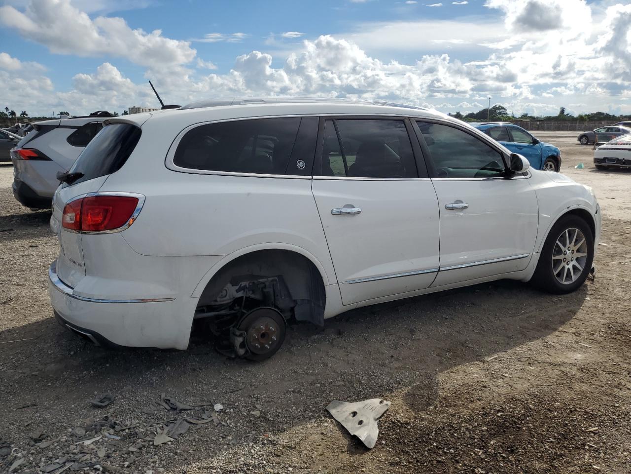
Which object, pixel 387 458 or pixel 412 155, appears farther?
pixel 412 155

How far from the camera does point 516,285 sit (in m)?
5.48

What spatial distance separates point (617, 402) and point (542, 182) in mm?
2291

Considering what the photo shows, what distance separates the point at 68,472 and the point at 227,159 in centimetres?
202

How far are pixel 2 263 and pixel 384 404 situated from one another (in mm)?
5438

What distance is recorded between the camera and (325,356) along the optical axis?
3.92 meters

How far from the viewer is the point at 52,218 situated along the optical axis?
3.83m

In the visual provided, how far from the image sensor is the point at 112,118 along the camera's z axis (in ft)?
12.4

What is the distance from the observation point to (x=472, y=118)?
231 feet

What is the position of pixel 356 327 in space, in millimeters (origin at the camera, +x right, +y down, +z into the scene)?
(351, 772, 4457)

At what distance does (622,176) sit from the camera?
17438 mm

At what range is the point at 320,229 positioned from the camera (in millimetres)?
3666

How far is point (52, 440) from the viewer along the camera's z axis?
2.89 meters

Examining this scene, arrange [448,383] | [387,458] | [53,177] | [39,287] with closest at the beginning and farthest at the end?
[387,458]
[448,383]
[39,287]
[53,177]

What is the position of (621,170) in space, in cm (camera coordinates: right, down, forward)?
(1162, -253, 1981)

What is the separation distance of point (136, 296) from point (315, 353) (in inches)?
57.2

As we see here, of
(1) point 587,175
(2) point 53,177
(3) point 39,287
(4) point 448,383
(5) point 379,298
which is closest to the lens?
(4) point 448,383

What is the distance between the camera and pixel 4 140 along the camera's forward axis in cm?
1948

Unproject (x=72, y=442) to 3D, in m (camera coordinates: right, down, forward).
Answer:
(-1.34, 1.13, 2.88)

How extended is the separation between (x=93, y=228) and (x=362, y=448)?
2.02m

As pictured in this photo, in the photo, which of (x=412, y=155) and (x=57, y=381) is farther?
(x=412, y=155)

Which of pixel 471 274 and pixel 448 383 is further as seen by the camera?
pixel 471 274

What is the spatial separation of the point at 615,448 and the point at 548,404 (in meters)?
0.47
